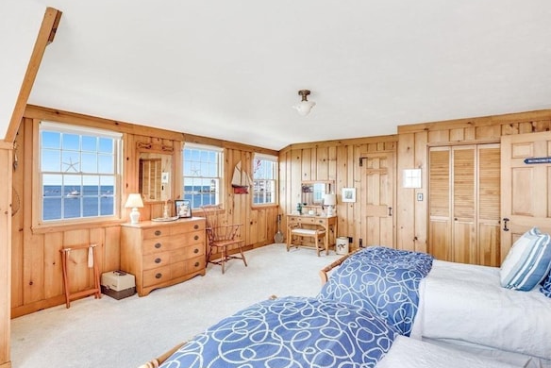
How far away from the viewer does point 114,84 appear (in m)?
2.98

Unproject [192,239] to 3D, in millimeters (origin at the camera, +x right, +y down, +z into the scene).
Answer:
(-1265, 835, 4389)

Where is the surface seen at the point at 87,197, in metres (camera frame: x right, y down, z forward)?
(-2.38, 0.17, 3.64)

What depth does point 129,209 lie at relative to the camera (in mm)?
4171

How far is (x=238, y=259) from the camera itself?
5388mm

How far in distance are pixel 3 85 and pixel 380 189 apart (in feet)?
18.4

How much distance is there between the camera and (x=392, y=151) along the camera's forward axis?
5.74 meters

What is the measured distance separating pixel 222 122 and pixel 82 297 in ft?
10.1

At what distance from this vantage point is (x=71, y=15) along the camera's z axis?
1.79m

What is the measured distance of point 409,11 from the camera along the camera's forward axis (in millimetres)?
1767

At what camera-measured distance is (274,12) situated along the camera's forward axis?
1.77 metres

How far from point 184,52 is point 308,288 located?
3205 mm

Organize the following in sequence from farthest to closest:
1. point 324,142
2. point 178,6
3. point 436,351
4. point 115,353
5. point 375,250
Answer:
point 324,142 → point 375,250 → point 115,353 → point 178,6 → point 436,351

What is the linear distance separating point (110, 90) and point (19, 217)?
1.73m

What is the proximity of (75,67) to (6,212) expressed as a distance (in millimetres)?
1331

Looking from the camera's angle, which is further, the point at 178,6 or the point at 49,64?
the point at 49,64

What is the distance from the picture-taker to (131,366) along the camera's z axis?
225 centimetres

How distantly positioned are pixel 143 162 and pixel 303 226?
3.75 meters

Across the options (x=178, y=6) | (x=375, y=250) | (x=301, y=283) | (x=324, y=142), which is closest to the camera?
(x=178, y=6)

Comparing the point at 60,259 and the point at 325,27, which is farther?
the point at 60,259

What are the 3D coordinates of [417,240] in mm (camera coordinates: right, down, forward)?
(2339, 925, 4831)

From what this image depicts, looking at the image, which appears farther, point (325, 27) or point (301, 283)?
point (301, 283)

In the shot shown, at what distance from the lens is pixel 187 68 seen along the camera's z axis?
260cm
